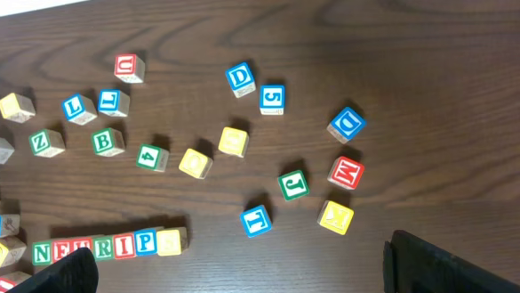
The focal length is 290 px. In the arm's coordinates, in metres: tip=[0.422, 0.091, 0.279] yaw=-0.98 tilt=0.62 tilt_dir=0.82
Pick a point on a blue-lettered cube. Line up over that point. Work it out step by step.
Blue-lettered cube: at (347, 125)
Where the gripper would land: (267, 224)
Offset right in the picture ≈ 0.095 m
Offset up in the picture ≈ 0.117 m
Picture right, in the arm's axes = (cos(yaw), sin(yaw)) = (cos(-0.98), sin(-0.98)) = (0.557, -0.830)
Picture up, in the arm's axes = (-sin(yaw), cos(yaw)) = (0.830, 0.557)
Move = offset right * picture right + offset up * picture up = 0.095 * (0.557, -0.830) + 0.117 * (0.830, 0.557) = (0.150, -0.014) m
Target = tip + move = (0.422, 0.091) + (0.150, -0.014) = (0.572, 0.077) m
Length of the move = sqrt(0.150^2 + (-0.014)^2) = 0.151 m
Lined up to begin with (within 0.02 m)? 0.151 >= 0.02, so no
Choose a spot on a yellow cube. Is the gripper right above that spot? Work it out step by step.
Yellow cube: at (335, 217)
Where the gripper would land: (267, 224)
Offset right in the picture ≈ 0.078 m
Offset up in the picture ≈ 0.009 m
Picture right, in the arm's axes = (cos(yaw), sin(yaw)) = (cos(-0.98), sin(-0.98)) = (0.557, -0.830)
Picture up, in the arm's axes = (-sin(yaw), cos(yaw)) = (0.830, 0.557)
Move = offset right * picture right + offset up * picture up = 0.078 * (0.557, -0.830) + 0.009 * (0.830, 0.557) = (0.051, -0.060) m
Target = tip + move = (0.422, 0.091) + (0.051, -0.060) = (0.473, 0.031) m
Length of the move = sqrt(0.051^2 + (-0.060)^2) = 0.079 m
Lined up (within 0.02 m)? 0.079 >= 0.02, so no
